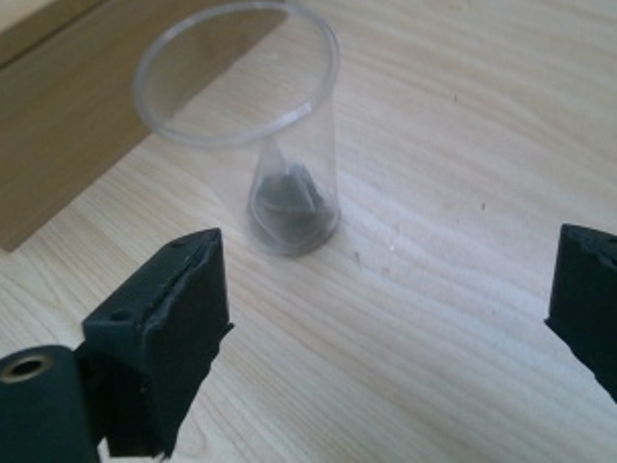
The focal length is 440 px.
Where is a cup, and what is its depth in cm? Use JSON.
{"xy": [238, 72], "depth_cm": 18.3}
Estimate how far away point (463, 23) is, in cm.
29.7
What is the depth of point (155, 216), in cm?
23.2
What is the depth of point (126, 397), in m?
0.064
